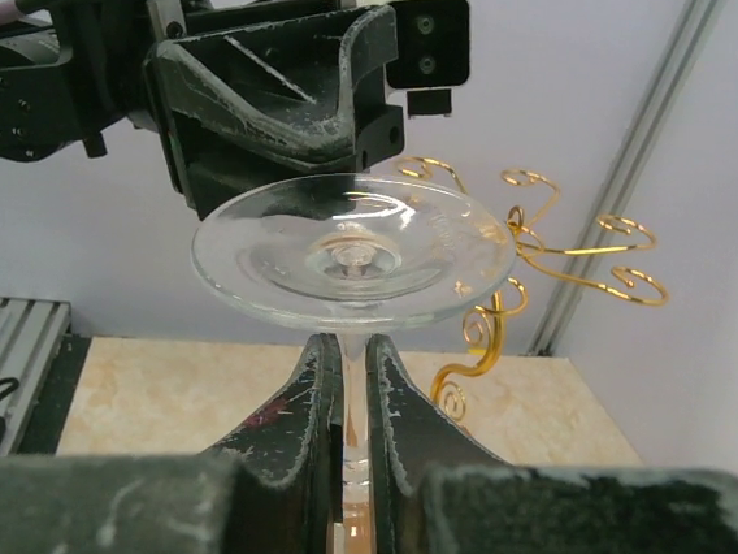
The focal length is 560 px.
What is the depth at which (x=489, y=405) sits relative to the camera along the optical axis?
30.08 inches

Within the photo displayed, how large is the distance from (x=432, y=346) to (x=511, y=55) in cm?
44.5

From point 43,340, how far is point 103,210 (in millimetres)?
173

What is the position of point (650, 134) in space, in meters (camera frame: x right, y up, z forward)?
(0.381, 0.193, 0.754)

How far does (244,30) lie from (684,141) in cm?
69.4

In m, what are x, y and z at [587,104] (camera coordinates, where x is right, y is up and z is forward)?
(0.289, 0.228, 0.737)

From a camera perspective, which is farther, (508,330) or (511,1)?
(508,330)

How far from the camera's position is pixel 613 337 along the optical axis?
0.812m

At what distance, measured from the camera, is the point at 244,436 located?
0.083m

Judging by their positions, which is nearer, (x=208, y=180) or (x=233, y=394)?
(x=208, y=180)

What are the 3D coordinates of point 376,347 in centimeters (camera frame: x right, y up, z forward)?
(0.2, -1.7, 13.2)

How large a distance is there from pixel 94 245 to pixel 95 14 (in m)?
0.520

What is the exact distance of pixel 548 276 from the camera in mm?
885

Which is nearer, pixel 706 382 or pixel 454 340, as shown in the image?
pixel 706 382

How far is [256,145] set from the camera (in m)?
0.157

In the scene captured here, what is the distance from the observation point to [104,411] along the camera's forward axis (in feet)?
2.011

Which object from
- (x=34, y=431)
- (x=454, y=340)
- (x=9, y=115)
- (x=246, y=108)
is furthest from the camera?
(x=454, y=340)

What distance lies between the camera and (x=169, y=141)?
20.2 centimetres

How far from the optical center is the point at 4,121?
265 mm

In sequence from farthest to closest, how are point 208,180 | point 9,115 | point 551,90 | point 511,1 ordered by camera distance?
point 551,90 → point 511,1 → point 9,115 → point 208,180

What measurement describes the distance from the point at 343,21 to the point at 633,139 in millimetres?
670

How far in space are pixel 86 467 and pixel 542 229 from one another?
2.788 ft

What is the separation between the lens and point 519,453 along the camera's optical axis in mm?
700
